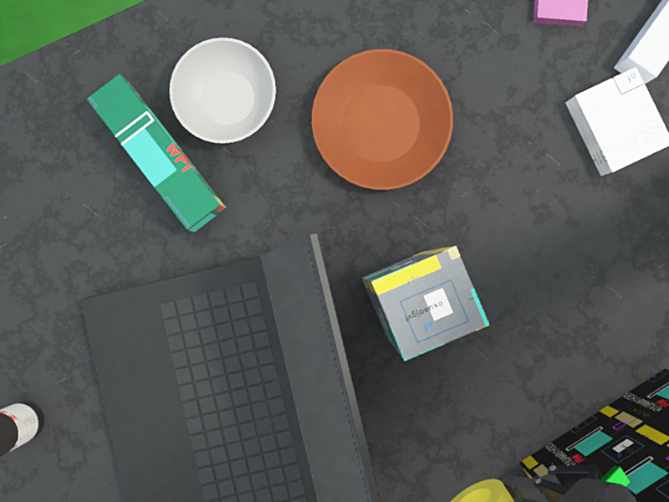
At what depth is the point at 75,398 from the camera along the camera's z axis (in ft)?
2.319

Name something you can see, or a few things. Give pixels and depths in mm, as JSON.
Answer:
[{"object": "box", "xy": [618, 121], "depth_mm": 683}]

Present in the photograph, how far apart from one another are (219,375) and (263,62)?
353mm

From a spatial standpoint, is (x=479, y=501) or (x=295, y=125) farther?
(x=295, y=125)

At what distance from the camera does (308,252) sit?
1.718ft

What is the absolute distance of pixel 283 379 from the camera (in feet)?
2.280

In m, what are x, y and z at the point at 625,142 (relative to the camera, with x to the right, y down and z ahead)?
(0.322, -0.120, 0.682)

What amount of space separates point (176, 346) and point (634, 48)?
60.9cm

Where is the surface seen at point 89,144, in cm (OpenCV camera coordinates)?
(-28.4, -12.4, 71.4)

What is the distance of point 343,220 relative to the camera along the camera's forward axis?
0.712m

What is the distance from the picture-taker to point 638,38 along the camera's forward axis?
696mm

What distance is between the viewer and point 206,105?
71.1cm

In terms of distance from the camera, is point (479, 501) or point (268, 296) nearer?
point (479, 501)

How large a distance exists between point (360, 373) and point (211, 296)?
7.52 inches

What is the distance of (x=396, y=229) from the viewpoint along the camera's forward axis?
0.711m

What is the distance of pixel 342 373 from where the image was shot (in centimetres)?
51.3

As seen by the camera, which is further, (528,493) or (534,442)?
(534,442)

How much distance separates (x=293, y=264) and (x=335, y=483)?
0.218m
